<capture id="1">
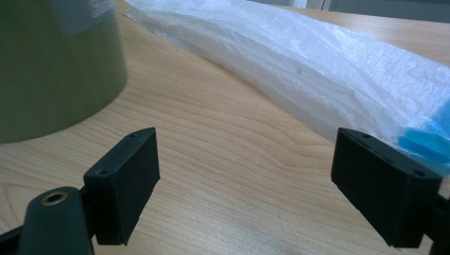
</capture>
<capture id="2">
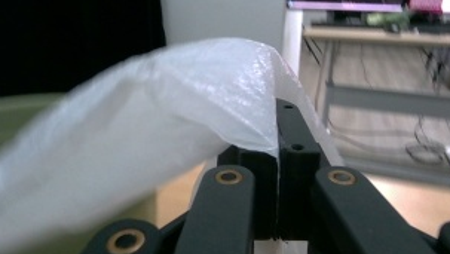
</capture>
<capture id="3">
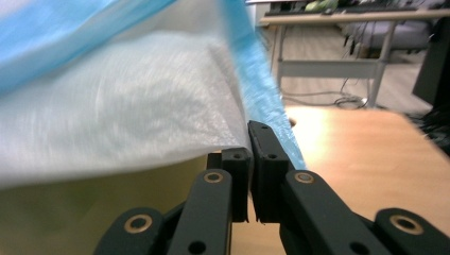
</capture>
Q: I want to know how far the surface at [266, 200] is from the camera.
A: about 3.2 inches
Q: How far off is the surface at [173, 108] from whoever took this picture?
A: about 4.3 inches
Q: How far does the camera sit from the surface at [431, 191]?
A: about 11.9 inches
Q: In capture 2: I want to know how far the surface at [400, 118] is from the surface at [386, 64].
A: about 69.3 inches
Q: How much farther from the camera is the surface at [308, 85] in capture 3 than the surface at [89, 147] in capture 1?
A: 86.3 inches
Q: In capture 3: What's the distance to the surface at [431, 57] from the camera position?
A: about 59.3 inches
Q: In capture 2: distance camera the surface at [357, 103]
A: about 71.7 inches
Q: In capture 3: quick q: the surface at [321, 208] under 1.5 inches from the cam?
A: no
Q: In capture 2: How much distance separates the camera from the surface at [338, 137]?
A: about 81.7 inches
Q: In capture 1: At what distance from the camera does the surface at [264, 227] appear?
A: about 5.2 inches
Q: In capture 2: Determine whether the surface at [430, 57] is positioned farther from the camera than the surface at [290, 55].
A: yes
